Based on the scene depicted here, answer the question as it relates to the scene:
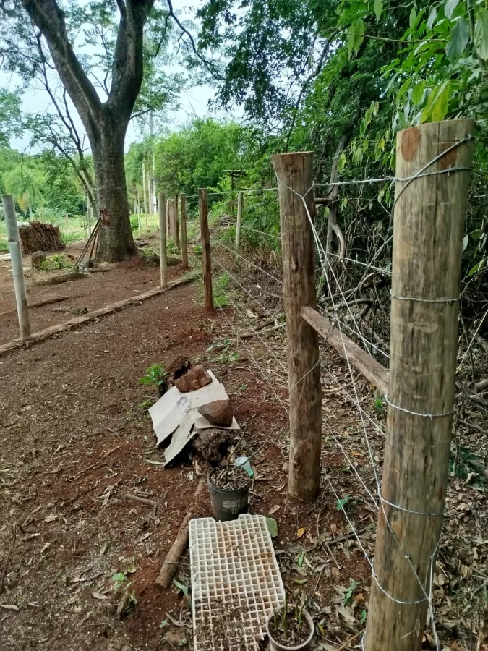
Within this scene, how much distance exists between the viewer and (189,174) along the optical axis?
2002cm

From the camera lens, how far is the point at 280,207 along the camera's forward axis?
1963 mm

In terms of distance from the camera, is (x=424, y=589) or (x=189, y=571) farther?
(x=189, y=571)

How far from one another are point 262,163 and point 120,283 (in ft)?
11.7

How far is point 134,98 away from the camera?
9891 mm

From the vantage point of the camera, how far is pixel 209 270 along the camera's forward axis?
5.40 metres

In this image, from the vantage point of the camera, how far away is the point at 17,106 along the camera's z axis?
56.1 ft

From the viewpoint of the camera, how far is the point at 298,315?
6.57 ft

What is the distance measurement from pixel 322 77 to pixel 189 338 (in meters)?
3.21

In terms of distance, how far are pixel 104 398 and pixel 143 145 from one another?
26.6 m

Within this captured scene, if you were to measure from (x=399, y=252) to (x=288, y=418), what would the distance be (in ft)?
7.56

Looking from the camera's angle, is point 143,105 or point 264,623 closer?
point 264,623

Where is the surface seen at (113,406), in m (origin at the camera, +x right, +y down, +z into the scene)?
(-1.10, 0.68, 3.53)

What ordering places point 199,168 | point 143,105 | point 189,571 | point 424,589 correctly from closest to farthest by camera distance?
point 424,589
point 189,571
point 143,105
point 199,168

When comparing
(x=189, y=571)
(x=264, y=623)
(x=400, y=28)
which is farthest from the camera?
(x=400, y=28)

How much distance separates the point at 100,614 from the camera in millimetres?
1817

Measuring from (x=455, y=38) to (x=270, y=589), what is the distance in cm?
205

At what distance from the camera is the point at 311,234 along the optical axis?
1903 mm

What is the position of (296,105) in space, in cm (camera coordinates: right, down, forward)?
(74, -307, 586)

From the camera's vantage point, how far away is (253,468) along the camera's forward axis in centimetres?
261

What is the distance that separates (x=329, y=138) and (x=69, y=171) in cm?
1686

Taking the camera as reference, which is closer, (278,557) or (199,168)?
(278,557)

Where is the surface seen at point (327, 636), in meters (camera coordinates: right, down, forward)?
(0.33, 1.22, 1.64)
